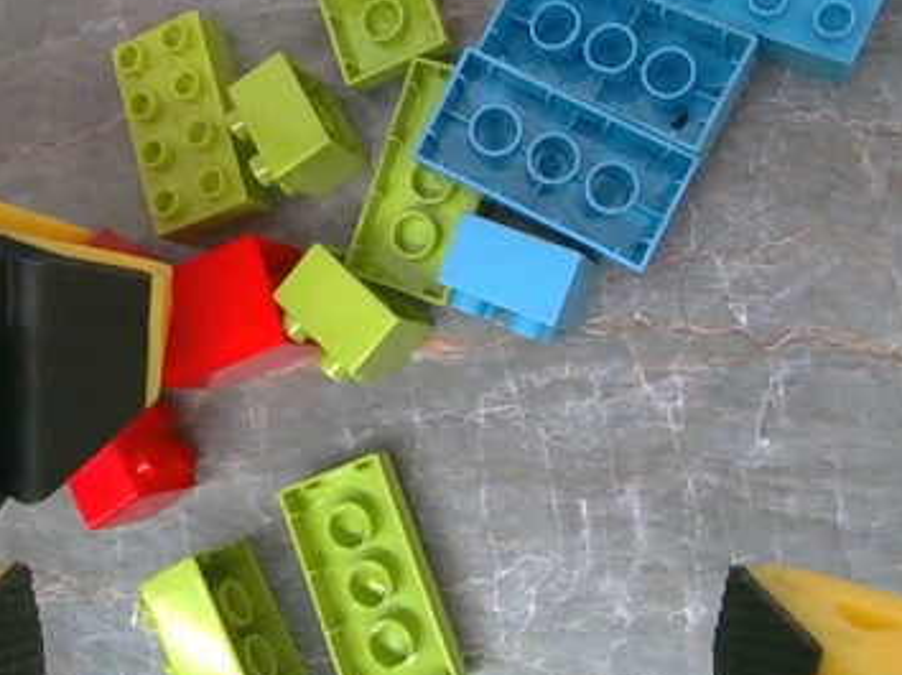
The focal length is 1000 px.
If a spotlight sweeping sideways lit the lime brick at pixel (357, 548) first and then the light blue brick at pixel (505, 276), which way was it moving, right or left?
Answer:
right
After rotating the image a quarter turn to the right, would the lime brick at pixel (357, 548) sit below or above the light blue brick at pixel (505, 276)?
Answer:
above
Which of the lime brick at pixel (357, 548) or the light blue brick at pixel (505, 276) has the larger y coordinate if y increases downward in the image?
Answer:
the lime brick
